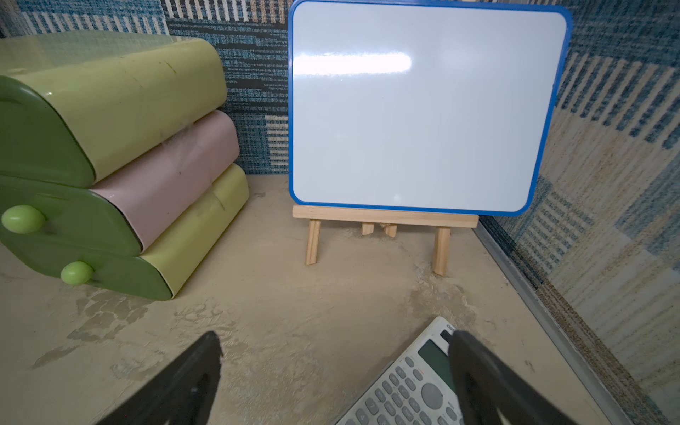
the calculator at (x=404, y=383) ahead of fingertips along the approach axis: 72 mm
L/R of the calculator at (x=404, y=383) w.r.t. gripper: right
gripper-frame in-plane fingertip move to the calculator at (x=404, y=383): 63 mm to the right, 148 mm down
